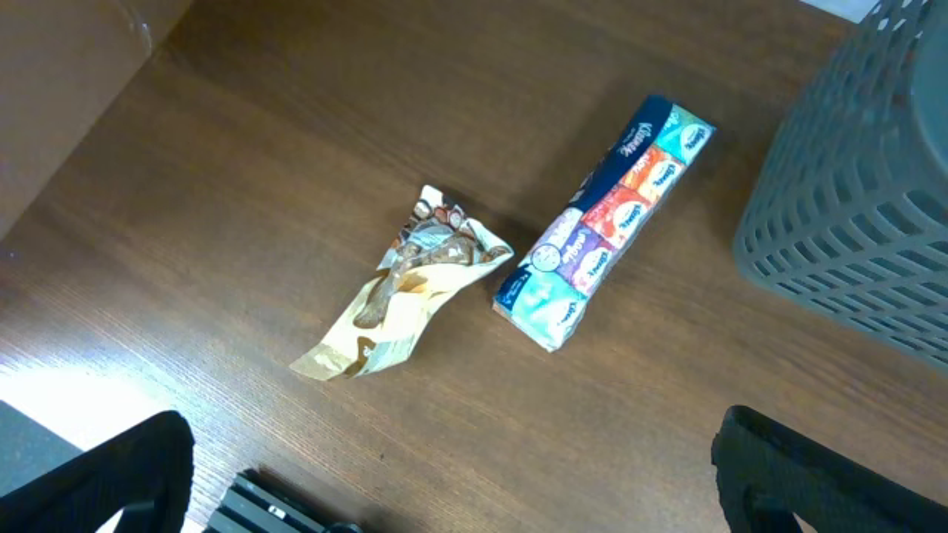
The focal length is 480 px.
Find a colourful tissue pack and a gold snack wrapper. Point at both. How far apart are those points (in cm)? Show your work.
Colourful tissue pack: at (544, 293), depth ≈ 41.9 cm
Gold snack wrapper: at (446, 252), depth ≈ 43.7 cm
Gap across the image ≈ 9.3 cm
Depth gap = 43.7 - 41.9 = 1.8 cm
Distance = √(gap across the image² + depth gap²) = √(9.3² + 1.8²) = 9.5 cm
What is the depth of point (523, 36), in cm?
55.6
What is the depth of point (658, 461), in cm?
44.3
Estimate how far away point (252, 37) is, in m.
0.556
